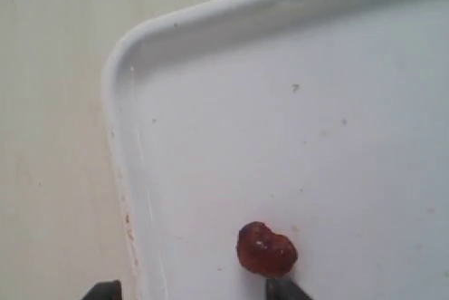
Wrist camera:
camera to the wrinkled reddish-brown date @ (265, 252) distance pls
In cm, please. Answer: Approximately 17.5 centimetres.
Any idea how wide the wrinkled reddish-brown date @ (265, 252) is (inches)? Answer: Close to 1.0 inches.
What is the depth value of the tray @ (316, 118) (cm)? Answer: Close to 18.1 centimetres.
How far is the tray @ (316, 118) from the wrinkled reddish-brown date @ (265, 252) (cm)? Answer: They're about 5.8 centimetres apart.
